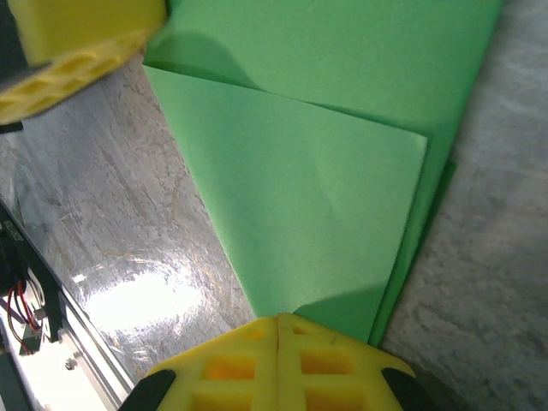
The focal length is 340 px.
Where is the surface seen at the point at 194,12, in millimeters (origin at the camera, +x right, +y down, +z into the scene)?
(-21, -51, 88)

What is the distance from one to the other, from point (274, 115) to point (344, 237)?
0.107 feet

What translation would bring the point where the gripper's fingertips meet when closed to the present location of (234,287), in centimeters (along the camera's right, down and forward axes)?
(-1.4, -0.9, 1.4)

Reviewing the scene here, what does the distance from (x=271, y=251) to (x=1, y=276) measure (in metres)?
0.34

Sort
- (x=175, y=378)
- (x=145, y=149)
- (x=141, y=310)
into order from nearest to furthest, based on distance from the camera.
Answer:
(x=175, y=378)
(x=145, y=149)
(x=141, y=310)

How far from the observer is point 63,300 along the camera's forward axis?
0.895ft

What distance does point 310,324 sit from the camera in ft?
0.27

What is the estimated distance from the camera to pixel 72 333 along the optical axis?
10.92 inches

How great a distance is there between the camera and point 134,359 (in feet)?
0.61

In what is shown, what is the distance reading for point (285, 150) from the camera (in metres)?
0.08

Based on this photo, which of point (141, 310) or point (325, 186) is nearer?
point (325, 186)

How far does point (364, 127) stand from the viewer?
0.210 feet

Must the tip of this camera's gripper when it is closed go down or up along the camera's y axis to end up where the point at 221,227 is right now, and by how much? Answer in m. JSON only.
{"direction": "up", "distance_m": 0.029}

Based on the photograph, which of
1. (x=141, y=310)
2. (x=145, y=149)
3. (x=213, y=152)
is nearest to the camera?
(x=213, y=152)

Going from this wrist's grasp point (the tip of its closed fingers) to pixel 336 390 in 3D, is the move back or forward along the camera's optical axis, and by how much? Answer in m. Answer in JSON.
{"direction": "back", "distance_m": 0.035}

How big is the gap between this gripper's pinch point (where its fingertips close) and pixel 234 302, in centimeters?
2.2

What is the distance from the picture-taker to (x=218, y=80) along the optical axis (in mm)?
89

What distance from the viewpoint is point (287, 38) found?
7.1cm

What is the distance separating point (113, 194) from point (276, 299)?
0.333 feet

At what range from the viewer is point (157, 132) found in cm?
11.7

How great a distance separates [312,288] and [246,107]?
0.05 metres

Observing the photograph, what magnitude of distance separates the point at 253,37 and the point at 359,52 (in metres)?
0.03

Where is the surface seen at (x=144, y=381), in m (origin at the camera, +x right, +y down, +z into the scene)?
(-0.024, 0.032, 0.061)

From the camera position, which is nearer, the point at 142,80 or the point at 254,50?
the point at 254,50

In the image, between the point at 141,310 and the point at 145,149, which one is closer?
the point at 145,149

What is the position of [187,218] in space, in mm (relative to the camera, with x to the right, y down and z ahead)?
(-30, 4, 116)

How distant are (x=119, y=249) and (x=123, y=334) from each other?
0.06 meters
